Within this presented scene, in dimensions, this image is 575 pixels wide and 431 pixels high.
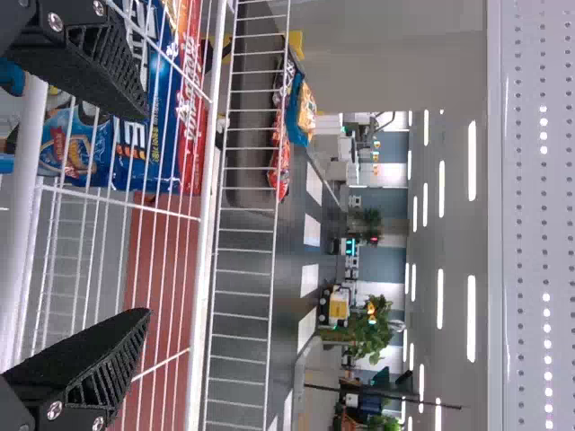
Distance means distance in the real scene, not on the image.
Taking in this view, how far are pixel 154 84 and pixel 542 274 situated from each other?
470 millimetres

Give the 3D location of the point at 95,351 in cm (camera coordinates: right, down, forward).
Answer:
(-6.8, 4.8, 12.2)

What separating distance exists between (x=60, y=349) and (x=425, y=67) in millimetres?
1914

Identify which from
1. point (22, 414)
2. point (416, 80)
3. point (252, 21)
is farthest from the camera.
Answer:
point (416, 80)

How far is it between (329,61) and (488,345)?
1651 millimetres

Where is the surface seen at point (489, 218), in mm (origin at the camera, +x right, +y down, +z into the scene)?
(211, 6, 376)

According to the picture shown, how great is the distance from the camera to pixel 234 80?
105.8 cm

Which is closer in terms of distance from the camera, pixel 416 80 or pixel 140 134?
pixel 140 134

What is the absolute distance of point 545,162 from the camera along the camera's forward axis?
37.3cm

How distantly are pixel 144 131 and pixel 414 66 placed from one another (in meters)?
1.64

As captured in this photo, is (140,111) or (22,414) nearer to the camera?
(22,414)

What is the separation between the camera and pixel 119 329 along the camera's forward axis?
13.9 cm

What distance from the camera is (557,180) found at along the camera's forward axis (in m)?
0.37

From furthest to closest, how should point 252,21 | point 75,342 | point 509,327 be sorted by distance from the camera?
point 252,21
point 509,327
point 75,342

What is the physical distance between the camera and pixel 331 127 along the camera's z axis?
2499mm

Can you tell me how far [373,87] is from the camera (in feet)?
6.34

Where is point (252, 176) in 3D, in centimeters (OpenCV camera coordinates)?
(-12.5, -12.0, 115.0)

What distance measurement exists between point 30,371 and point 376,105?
2.20 metres

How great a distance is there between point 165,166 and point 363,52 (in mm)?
1501

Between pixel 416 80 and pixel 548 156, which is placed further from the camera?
pixel 416 80

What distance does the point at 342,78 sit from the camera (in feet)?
6.16

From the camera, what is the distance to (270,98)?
1.32m

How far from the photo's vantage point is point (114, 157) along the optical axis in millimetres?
387
